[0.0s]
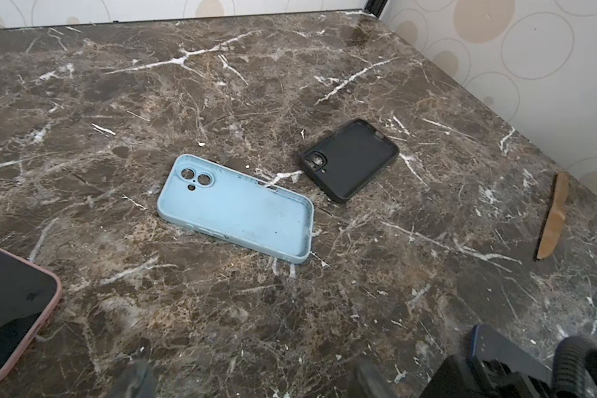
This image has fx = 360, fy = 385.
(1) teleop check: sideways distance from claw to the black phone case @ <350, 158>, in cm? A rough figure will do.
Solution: 13 centimetres right
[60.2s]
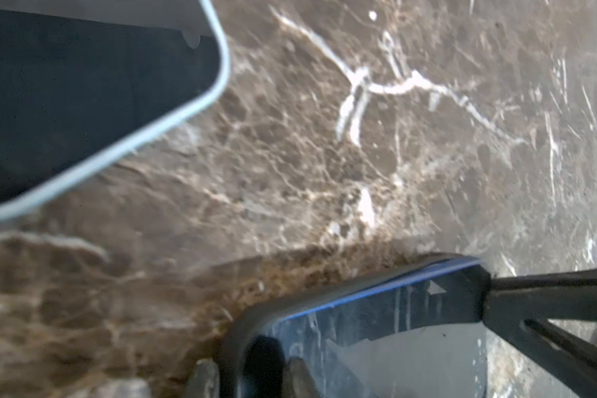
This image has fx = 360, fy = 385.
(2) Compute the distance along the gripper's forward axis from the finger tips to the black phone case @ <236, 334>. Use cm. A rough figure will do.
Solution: 1 centimetre
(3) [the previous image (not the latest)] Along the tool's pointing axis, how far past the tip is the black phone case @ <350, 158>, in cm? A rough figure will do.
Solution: 34 centimetres
